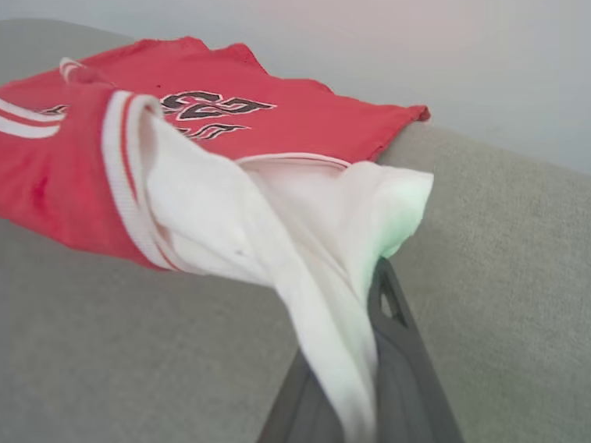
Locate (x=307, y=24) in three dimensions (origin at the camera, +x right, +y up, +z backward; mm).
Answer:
(14, 249, -476)

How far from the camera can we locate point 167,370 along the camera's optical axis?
229mm

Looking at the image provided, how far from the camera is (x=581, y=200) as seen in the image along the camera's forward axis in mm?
263

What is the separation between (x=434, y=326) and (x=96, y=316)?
20.2 cm

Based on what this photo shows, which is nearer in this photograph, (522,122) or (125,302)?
(125,302)

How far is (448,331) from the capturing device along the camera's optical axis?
0.716ft

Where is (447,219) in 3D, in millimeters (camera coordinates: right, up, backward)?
(108, 1, -261)

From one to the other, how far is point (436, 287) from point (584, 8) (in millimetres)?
317

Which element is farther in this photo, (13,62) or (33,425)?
(13,62)

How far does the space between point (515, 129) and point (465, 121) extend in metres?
0.06

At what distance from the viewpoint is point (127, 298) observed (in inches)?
10.08

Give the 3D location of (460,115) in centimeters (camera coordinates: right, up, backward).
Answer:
(21.5, 13.8, -47.4)

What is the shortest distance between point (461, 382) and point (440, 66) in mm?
368

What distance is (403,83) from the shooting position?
0.48m

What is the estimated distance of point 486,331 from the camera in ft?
0.71

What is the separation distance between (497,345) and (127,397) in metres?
0.21

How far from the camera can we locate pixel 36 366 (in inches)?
9.61

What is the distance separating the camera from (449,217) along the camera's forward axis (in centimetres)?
26.2

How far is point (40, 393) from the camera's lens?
23.6cm

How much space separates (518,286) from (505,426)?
0.08 m
